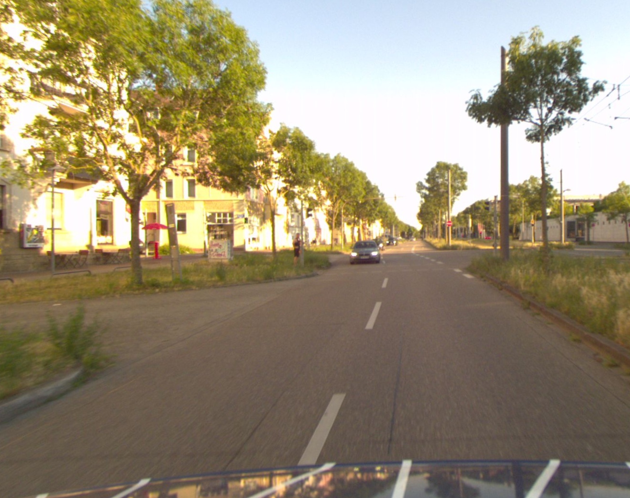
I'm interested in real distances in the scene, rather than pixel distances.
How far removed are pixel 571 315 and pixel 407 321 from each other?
3014 millimetres

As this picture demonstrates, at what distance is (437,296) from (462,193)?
3599cm

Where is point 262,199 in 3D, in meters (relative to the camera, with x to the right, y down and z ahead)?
(-4.91, -5.36, 49.39)

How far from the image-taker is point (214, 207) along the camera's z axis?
150 feet

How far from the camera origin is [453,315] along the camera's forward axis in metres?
8.23

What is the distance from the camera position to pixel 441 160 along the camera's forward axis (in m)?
53.0

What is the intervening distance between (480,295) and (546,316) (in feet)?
11.2

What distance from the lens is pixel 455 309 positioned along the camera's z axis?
8929 millimetres

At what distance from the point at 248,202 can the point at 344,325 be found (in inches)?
1517

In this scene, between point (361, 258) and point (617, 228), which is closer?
point (361, 258)

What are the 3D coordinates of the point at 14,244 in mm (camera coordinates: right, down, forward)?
(-12123, -216, 21618)

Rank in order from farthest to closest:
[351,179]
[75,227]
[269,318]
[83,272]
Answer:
[351,179], [75,227], [83,272], [269,318]

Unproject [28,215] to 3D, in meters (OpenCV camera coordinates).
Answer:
(-11.97, -1.49, 22.26)

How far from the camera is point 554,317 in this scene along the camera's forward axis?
6.75 m

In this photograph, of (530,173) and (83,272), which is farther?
(530,173)

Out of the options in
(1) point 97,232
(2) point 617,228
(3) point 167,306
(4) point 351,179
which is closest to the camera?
(3) point 167,306

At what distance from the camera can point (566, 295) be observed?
24.9 feet

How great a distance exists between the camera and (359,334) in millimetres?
7560

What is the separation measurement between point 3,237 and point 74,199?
4.03 meters

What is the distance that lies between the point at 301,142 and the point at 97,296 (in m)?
14.2

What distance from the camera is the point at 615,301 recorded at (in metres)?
6.20

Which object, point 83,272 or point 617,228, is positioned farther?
point 617,228

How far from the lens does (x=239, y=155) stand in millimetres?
13665
